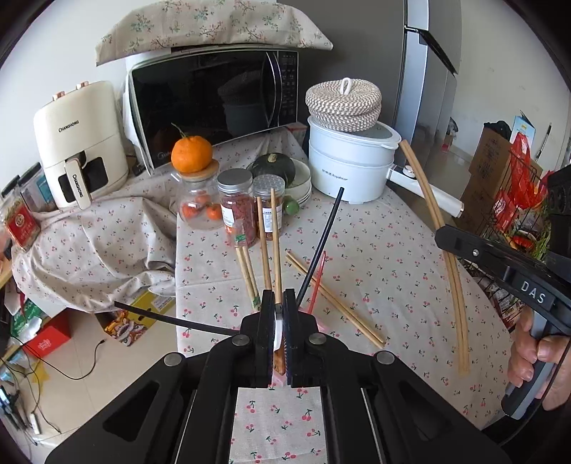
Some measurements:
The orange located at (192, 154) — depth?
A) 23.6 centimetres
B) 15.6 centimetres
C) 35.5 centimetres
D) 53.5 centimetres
C) 35.5 centimetres

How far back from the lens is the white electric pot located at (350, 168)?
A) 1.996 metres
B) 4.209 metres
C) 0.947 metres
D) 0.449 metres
D) 0.449 metres

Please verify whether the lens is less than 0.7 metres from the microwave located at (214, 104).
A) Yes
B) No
A) Yes

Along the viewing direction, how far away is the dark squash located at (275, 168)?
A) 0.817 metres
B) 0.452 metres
B) 0.452 metres

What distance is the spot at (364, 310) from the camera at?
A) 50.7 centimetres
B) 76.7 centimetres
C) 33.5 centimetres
C) 33.5 centimetres

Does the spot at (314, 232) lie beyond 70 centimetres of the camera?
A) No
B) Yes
A) No

